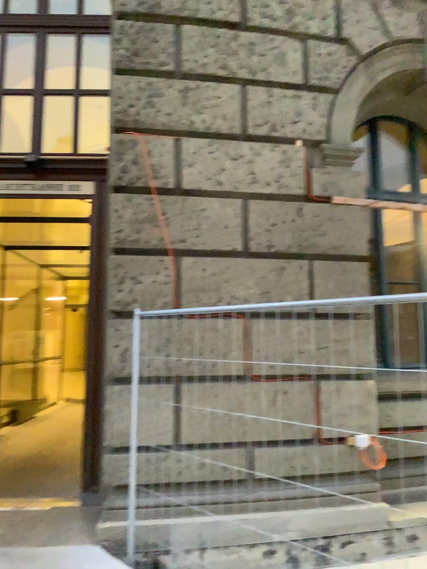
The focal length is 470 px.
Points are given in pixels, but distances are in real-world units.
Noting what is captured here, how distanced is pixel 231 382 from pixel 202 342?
0.38m

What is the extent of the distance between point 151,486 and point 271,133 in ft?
10.0

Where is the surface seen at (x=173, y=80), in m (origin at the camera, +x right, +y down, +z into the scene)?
(-0.33, -1.69, 4.03)

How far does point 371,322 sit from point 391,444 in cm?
109

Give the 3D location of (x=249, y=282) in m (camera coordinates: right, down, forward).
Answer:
(0.30, 0.03, 3.89)

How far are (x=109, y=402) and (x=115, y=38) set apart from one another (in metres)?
3.17

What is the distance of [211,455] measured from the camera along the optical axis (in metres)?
3.56

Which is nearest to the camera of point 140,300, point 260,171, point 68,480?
point 140,300

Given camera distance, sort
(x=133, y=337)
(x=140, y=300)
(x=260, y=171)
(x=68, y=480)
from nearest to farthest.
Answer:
1. (x=133, y=337)
2. (x=140, y=300)
3. (x=260, y=171)
4. (x=68, y=480)

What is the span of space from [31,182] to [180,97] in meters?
1.65

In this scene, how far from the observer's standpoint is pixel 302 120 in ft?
13.8

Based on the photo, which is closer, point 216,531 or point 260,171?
point 216,531

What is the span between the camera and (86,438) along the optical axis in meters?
3.97

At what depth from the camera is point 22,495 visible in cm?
425

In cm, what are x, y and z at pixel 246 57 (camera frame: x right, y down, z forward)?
(30, -194, 416)

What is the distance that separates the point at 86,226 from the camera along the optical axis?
4.51 m

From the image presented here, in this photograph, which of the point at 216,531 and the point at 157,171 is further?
the point at 157,171

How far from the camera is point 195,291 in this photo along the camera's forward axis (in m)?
3.80

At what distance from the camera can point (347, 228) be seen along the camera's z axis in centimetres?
406

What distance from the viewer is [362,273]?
159 inches

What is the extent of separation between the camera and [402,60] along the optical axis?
449 centimetres

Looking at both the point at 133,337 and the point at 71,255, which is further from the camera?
the point at 71,255

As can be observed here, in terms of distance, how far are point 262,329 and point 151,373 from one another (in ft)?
3.08
